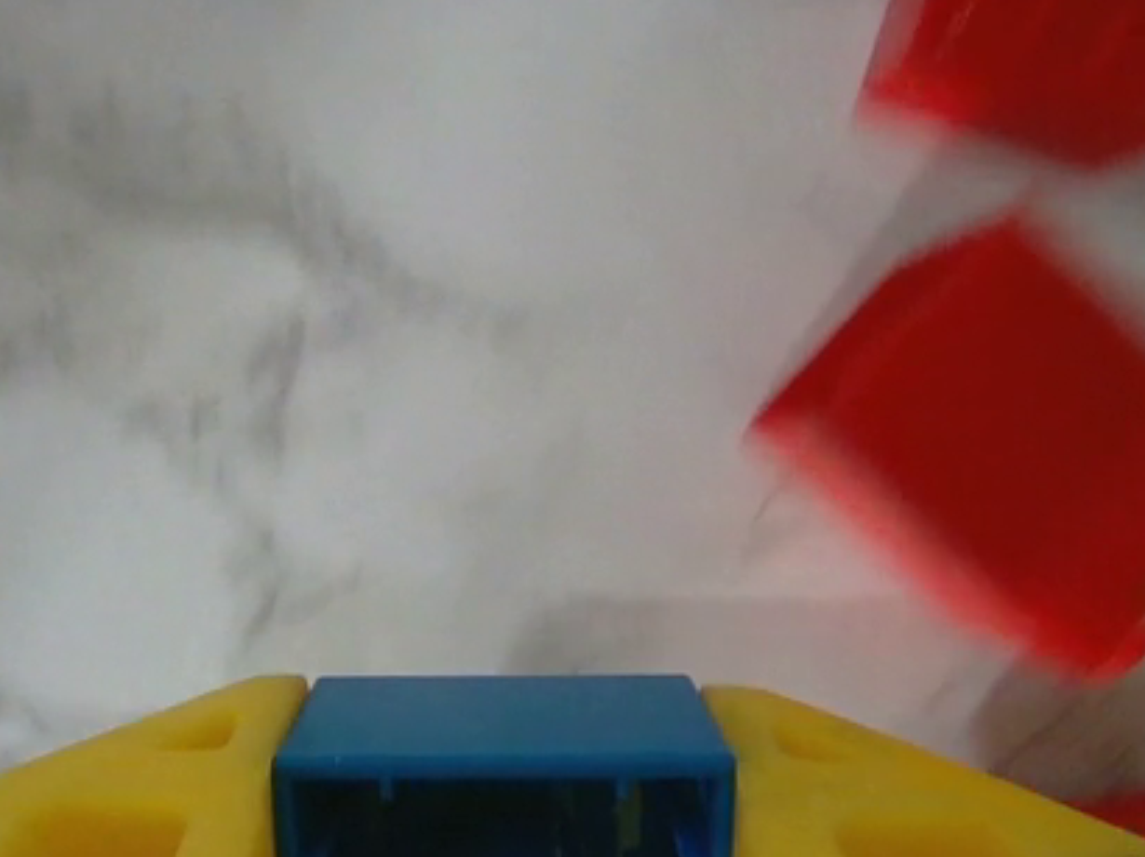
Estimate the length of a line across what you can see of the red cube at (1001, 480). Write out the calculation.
True size: about 3.3 cm
Opposite edges: (917, 571), (1138, 335)
Size in pixels = sqrt((1138 - 917)^2 + (571 - 335)^2) = 323 px
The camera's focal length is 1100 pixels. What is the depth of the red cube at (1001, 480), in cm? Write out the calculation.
Distance from the camera = focal length * true size / size in pixels = 1100 * 3.3 / 323 = 11.2 cm
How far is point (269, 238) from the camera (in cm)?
14.2
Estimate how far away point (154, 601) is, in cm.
14.0
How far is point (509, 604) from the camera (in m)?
0.141
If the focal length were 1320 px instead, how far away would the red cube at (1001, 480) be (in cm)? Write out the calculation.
Distance from the camera = focal length * true size / size in pixels = 1320 * 3.3 / 323 = 13.5 cm
